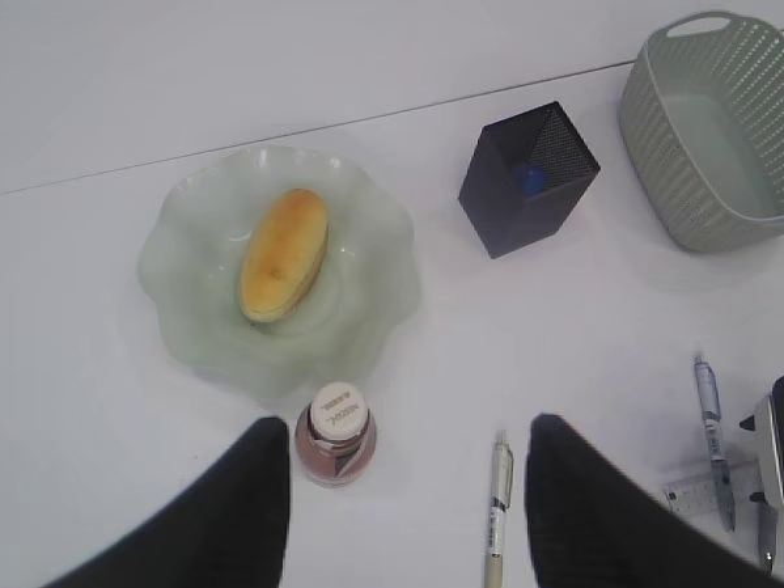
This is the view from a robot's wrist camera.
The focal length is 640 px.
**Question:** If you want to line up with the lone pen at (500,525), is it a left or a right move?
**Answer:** Right

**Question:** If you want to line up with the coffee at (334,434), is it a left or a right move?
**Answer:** Left

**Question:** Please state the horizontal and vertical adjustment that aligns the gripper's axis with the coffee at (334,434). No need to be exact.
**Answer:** 0.04 m to the left, then 0.13 m down

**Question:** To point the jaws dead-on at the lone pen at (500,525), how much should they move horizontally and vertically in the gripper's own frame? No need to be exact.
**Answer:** 0.08 m to the right, then 0.27 m down

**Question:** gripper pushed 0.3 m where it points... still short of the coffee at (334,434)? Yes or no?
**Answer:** No

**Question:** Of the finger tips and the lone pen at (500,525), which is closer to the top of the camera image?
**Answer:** The finger tips

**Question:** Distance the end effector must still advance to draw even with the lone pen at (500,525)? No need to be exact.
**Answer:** 0.30 m

